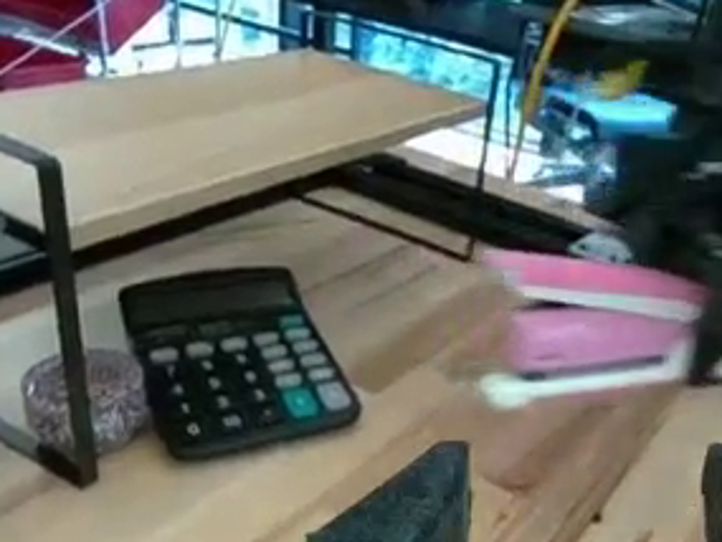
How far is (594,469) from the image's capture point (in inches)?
19.88

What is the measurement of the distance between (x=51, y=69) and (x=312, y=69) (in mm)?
3189

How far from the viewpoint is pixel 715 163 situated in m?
0.410

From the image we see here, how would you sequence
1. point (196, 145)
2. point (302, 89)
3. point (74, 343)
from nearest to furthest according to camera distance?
point (74, 343) → point (196, 145) → point (302, 89)

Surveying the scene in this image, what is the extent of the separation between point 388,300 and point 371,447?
8.10 inches

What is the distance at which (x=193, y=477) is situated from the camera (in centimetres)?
48.4

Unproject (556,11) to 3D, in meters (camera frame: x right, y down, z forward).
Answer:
(0.291, -0.383, 1.215)

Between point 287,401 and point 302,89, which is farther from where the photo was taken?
point 302,89

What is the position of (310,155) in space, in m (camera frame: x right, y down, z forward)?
(-0.030, -0.073, 0.544)

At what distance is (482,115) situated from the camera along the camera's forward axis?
71.6 centimetres

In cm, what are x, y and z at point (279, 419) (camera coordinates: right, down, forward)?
(-4.7, 9.0, 50.2)

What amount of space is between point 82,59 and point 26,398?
3.512m

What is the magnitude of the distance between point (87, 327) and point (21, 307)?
57 mm

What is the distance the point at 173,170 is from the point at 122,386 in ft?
0.418

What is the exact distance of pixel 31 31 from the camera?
3766 mm

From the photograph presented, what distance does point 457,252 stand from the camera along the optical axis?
2.642 feet

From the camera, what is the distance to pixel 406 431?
0.533 m

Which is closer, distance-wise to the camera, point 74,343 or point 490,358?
point 74,343

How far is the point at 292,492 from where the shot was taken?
475 millimetres

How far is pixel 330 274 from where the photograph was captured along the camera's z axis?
2.411 feet

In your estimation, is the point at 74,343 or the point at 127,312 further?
the point at 127,312

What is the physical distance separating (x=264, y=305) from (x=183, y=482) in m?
0.147

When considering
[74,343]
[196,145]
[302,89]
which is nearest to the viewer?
[74,343]
